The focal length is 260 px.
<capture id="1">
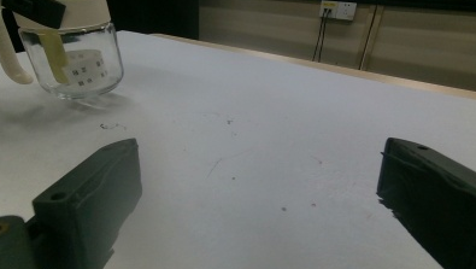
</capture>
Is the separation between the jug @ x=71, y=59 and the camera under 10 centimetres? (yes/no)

No

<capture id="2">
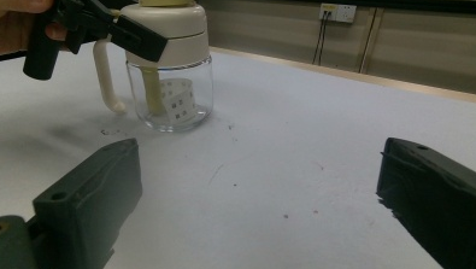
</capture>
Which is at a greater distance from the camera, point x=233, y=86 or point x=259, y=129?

Point x=233, y=86

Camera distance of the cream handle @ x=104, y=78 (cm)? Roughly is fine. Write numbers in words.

Twenty-seven centimetres

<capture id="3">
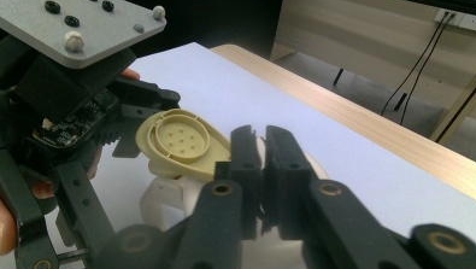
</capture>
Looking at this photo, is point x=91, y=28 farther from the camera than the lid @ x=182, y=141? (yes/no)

No

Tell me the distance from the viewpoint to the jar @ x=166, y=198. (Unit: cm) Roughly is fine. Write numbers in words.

Fifteen centimetres

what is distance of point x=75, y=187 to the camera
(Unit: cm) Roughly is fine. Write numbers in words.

Eleven centimetres

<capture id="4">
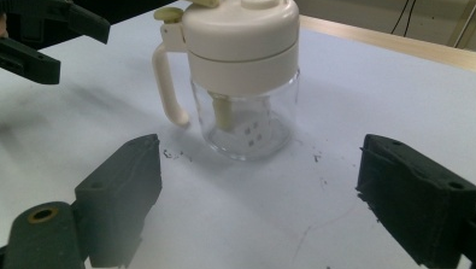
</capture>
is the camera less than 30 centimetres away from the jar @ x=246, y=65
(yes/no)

Yes

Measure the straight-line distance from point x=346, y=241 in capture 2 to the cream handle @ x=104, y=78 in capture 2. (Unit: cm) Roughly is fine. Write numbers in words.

Twenty-six centimetres

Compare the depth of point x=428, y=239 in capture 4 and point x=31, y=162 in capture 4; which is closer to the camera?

Point x=428, y=239 in capture 4

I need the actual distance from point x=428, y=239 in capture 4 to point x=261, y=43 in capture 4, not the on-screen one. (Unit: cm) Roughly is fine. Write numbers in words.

Twelve centimetres

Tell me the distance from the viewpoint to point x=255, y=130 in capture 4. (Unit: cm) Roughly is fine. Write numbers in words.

Twenty centimetres

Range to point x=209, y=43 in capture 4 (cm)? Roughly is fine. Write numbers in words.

Sixteen centimetres

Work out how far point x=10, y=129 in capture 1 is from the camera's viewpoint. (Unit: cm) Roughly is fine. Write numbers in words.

Twenty-six centimetres

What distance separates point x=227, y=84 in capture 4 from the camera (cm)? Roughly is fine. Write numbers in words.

Seventeen centimetres

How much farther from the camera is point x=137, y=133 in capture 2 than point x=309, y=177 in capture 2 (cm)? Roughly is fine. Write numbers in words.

Five centimetres

